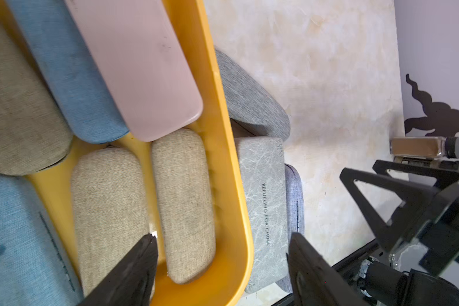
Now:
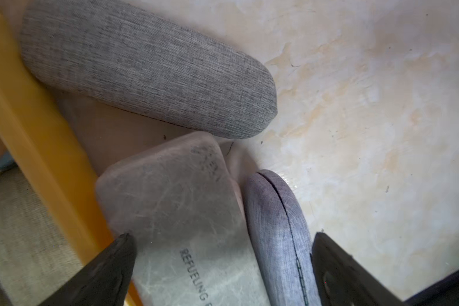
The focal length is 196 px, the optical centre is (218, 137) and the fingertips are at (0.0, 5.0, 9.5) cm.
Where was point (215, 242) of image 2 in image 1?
[275, 184]
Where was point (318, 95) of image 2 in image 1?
[300, 133]
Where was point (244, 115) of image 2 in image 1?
[279, 132]
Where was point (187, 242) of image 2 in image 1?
[265, 180]
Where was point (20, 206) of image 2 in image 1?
[182, 148]
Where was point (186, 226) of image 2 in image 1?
[267, 172]
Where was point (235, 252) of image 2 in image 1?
[281, 192]
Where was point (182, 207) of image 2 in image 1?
[267, 163]
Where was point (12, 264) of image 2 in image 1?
[171, 179]
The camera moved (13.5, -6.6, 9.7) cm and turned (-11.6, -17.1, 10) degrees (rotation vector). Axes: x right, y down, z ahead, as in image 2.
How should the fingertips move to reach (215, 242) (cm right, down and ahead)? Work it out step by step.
Same point in image 1: (275, 184)
Lens distortion: small
Without the rotation = (275, 184) rotated by (11.6, 17.1, -10) degrees = (349, 130)
Disparity in x = 349 − 215 = 134 px
Pixels from centre = 349 − 218 = 131 px
Depth = (focal length × move right − pixels from centre × move ahead) / disparity = (196 × 13.5 − 131 × 9.7) / 134 = (2646 − 1270.7) / 134 = 1375.3 / 134 = 10.3 cm
Right of the camera ≈ -0.2 cm
Down from the camera ≈ 5.2 cm
Offset = (right, down, depth) − fingertips = (-0.2, 5.2, 10.3) − (0.0, 5.0, 9.5) = (-0.2, 0.2, 0.8) cm
If I closed now, would that point be between the fingertips? maybe
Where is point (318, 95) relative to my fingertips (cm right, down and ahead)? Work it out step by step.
Same point in image 1: (300, 133)
Lens distortion: small
Without the rotation = (300, 133) rotated by (11.6, 17.1, -10) degrees = (380, 64)
Disparity in x = 380 − 318 = 62 px
Pixels from centre = 380 − 218 = 162 px
Depth = (focal length × move right − pixels from centre × move ahead) / disparity = (196 × 13.5 − 162 × 9.7) / 62 = (2646 − 1571.4) / 62 = 1074.6 / 62 = 17.3 cm
Right of the camera ≈ 8.8 cm
Down from the camera ≈ -3.5 cm
Offset = (right, down, depth) − fingertips = (8.8, -3.5, 17.3) − (0.0, 5.0, 9.5) = (8.8, -8.5, 7.8) cm
If I closed now, would that point be between the fingertips? no
